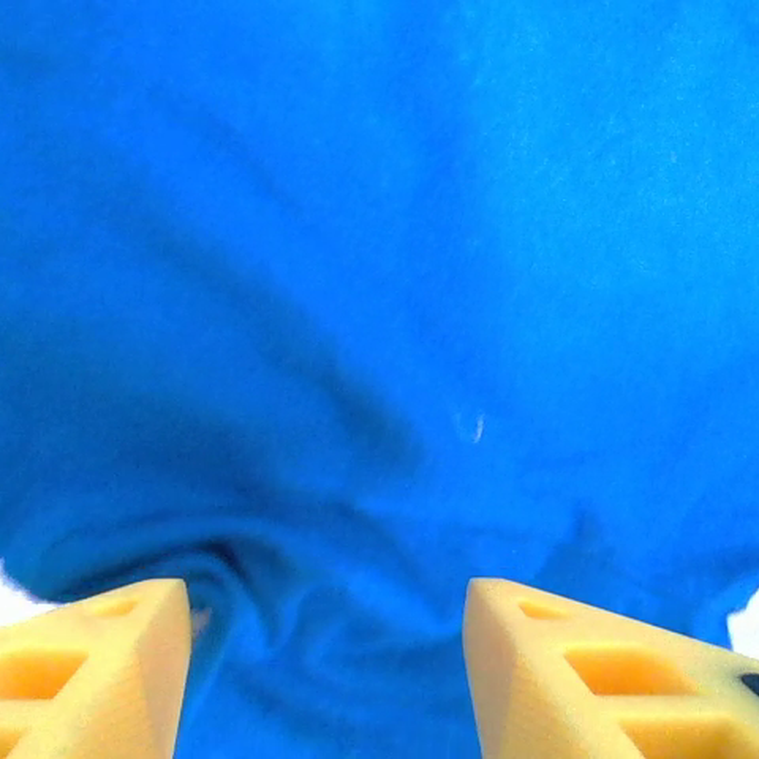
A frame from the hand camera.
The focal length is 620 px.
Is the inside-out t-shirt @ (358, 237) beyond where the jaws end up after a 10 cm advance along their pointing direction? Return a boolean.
False
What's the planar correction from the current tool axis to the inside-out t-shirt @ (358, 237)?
Right 0.6 cm; up 4.3 cm
